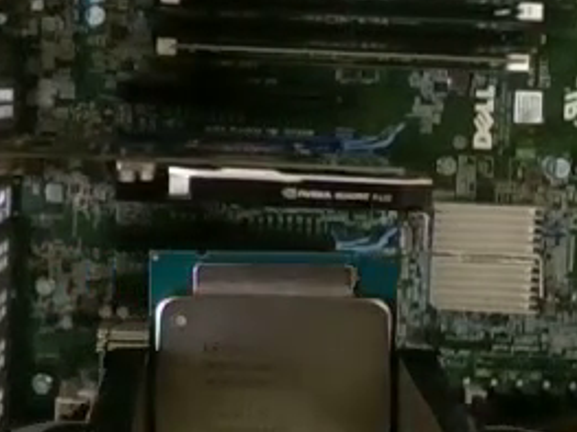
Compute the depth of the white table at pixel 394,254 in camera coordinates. The camera can't see the white table from here.
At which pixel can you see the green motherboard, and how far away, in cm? 553,126, 37.1 cm
